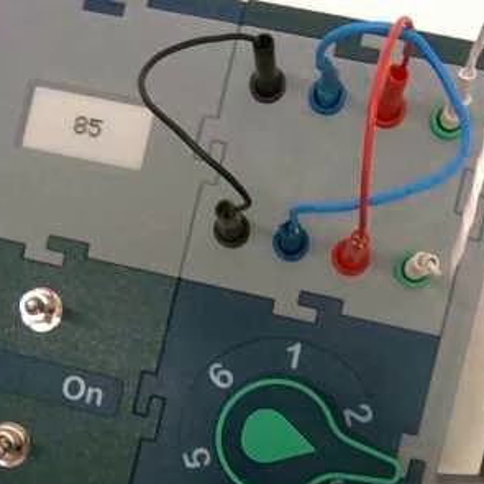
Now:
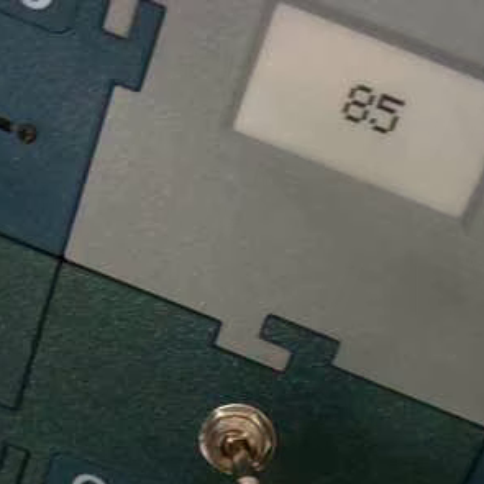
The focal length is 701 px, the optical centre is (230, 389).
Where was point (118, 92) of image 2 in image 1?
out of view
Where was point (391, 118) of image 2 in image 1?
[97, 129]
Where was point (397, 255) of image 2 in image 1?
[111, 193]
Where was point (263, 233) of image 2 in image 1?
[41, 193]
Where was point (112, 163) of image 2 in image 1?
out of view
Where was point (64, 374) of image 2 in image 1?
out of view
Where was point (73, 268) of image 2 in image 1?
out of view
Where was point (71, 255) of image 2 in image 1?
out of view
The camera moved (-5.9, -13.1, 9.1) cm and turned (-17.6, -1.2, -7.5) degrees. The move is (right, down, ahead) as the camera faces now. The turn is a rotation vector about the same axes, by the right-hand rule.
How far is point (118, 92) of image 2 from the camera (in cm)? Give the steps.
In image 1: out of view, so can't triangulate
Depth ≈ 14.0 cm
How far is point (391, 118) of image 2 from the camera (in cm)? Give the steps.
In image 1: (97, 129)
Lens distortion: small
Corrected for the turn = (97, 129) rotated by (17.6, 1.2, 7.5) degrees = (146, -174)
Parallax in y = -174 - 118 = -292 px
Pixels from centre = -174 - 389 = -563 px
Depth = (focal length * move down - pixels from centre * move ahead) / parallax = (701 * (-13.1) - (-563) * 9.1) / (-292) = (-9183.1 - (-5123.3)) / (-292) = -4059.8 / (-292) = 13.9 cm
